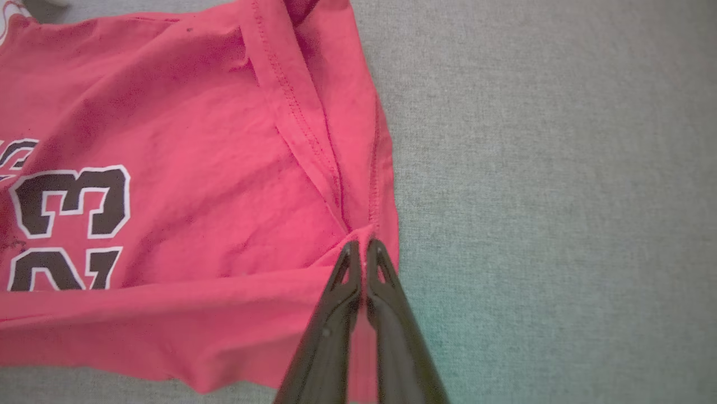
1. Depth reading at the spot at pixel (277, 86)? (Unit: centimeters) Format: JSON
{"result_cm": 15.1}
2. Find out if the spot at pixel (438, 128) is farther than 30 cm from the camera
Format: JSON
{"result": false}
3. Give the 3D distance separating the spot at pixel (397, 150) and the spot at pixel (438, 128). (Unit: centimeters) Format: JSON
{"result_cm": 2.8}
4. The spot at pixel (434, 207) is how far from the camera? (Unit: centimeters) Format: JSON
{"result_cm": 15.0}
